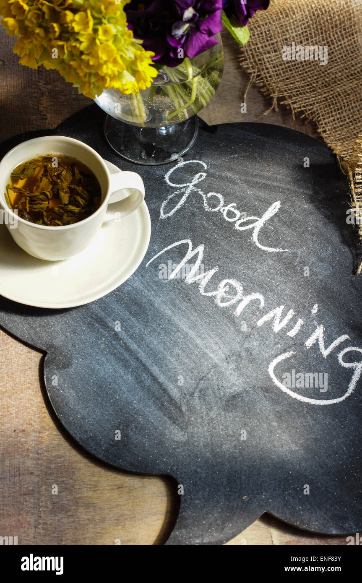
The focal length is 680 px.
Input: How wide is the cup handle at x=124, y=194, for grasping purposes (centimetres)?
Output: Approximately 2.4 cm
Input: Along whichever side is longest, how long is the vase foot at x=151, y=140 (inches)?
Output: Approximately 2.7 in
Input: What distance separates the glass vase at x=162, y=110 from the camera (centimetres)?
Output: Approximately 49.4 cm
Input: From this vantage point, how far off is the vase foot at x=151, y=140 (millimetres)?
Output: Approximately 535 mm
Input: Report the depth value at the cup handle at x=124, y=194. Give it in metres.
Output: Approximately 0.489 m
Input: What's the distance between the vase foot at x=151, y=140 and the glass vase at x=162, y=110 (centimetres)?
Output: Approximately 4.4 cm
